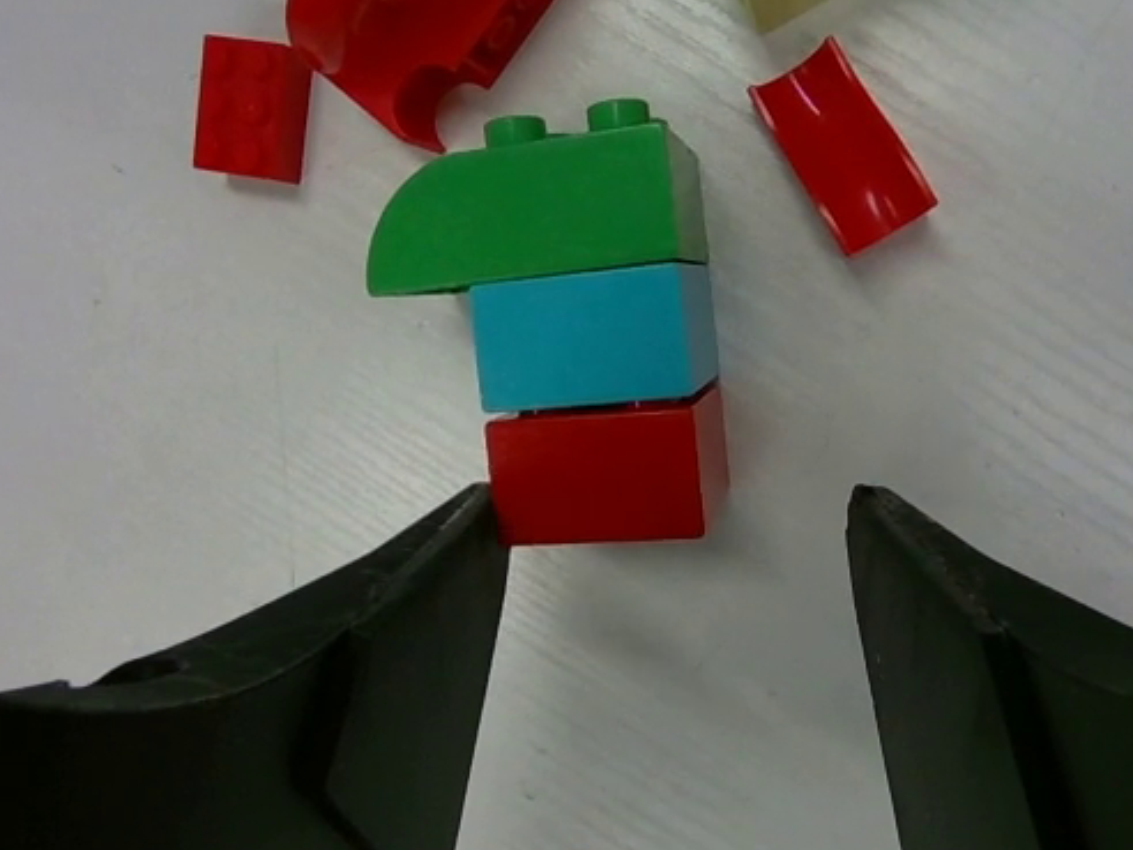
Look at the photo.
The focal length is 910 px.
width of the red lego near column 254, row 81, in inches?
I'd estimate 0.7 inches.
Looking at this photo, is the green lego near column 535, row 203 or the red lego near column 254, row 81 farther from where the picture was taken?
It's the red lego.
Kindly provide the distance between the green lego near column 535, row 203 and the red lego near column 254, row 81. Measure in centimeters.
Around 6.9 centimeters.
